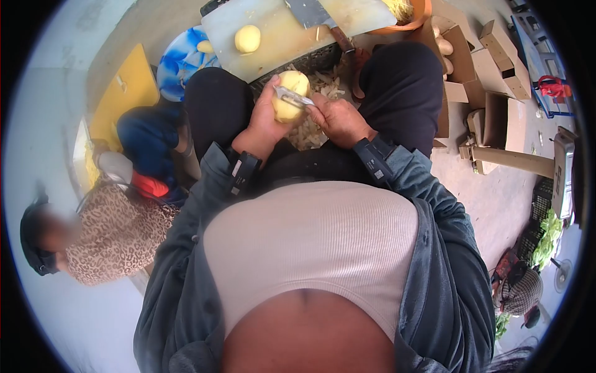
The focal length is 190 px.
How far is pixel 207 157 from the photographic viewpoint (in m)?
0.296

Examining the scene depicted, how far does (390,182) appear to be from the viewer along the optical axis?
0.271 metres

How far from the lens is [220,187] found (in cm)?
28.8

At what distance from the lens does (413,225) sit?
15.8cm

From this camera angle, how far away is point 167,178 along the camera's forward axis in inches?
20.66

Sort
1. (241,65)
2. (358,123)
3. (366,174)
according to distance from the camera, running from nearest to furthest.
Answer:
(366,174) < (358,123) < (241,65)

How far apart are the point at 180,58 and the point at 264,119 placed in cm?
82.4

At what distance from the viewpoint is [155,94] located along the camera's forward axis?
48.6cm

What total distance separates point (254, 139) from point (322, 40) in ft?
1.202

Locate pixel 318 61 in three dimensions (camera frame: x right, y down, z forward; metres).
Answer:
(0.084, -0.426, 0.578)

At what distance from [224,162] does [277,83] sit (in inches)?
6.40

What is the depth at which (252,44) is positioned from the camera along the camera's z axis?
0.407m

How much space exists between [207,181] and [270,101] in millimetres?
173

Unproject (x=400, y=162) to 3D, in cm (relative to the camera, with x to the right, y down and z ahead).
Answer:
(16.6, -2.9, 26.8)

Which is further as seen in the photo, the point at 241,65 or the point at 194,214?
the point at 241,65

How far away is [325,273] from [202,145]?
313mm

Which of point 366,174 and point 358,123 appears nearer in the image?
point 366,174

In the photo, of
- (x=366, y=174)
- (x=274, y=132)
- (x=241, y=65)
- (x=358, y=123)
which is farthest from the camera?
(x=241, y=65)

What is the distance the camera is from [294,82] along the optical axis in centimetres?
30.8

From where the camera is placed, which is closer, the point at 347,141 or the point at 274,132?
the point at 347,141

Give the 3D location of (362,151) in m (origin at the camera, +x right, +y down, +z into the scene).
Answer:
(0.093, -0.041, 0.253)

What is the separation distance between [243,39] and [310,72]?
320mm

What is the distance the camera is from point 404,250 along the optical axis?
0.467ft
